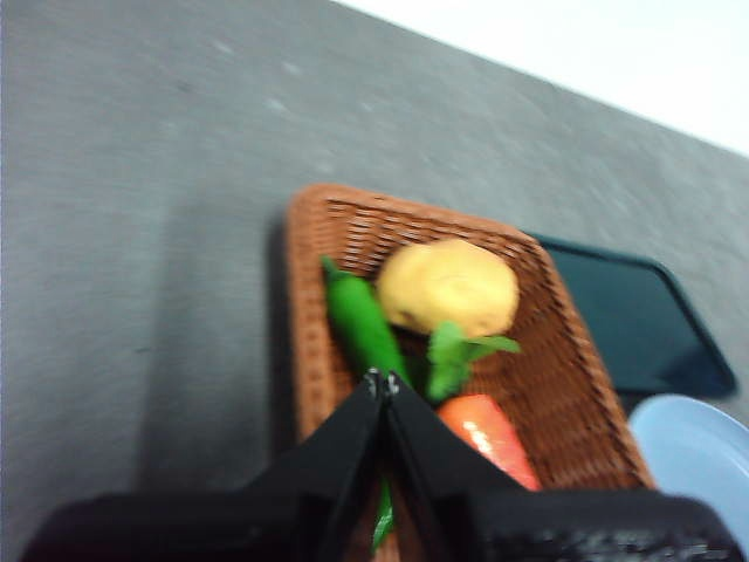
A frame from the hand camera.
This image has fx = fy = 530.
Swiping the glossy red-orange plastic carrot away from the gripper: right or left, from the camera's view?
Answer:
right
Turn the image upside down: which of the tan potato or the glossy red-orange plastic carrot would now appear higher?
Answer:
the glossy red-orange plastic carrot
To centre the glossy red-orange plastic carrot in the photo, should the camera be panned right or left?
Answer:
right
